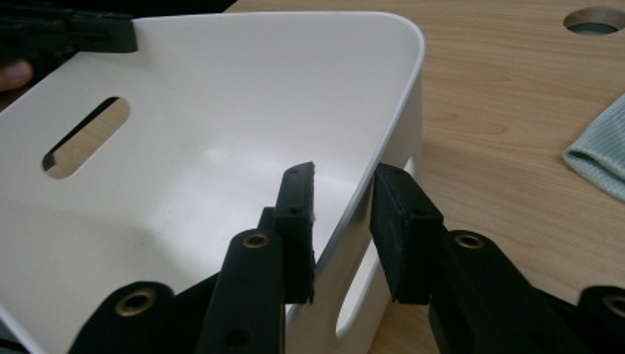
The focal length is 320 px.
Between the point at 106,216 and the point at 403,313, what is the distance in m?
0.25

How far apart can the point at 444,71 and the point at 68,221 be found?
36.9 centimetres

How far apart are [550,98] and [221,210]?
30.4cm

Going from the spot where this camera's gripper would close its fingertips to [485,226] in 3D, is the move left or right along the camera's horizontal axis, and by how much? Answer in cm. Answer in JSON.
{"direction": "right", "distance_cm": 11.4}

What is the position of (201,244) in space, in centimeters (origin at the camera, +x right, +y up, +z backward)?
(-9.5, -5.8, -27.6)

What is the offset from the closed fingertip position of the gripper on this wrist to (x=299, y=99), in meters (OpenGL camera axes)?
(-0.018, 0.066, -0.133)

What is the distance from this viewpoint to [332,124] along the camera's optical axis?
9.66 inches

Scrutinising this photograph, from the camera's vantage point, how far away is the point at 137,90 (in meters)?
0.28

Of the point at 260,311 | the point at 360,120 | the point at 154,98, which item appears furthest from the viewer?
the point at 154,98

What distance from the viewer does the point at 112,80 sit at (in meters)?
0.27

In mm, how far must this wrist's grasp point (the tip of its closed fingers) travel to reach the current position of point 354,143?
140

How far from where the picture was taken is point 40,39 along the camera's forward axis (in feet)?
0.71

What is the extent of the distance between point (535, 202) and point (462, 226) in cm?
5.3

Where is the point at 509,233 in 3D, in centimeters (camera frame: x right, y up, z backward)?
(13.5, -3.9, -21.8)

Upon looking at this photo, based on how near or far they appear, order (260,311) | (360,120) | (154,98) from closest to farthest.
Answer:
(260,311) → (360,120) → (154,98)

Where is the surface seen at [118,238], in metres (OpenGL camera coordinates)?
(-0.169, -0.054, -0.278)

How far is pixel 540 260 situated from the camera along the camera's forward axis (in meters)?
0.20

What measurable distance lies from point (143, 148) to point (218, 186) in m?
0.08

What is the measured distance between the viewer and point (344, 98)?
22.4cm

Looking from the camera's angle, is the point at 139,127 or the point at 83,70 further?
the point at 139,127

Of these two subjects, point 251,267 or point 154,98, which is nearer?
point 251,267

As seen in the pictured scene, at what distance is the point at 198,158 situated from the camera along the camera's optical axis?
0.32m

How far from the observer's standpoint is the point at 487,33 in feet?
1.14

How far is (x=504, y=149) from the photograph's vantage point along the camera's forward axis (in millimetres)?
258

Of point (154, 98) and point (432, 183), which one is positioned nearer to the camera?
point (432, 183)

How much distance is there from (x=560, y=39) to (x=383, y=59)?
24.5cm

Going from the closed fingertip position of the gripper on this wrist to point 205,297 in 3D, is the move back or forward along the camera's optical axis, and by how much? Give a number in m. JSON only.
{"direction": "back", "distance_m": 0.048}
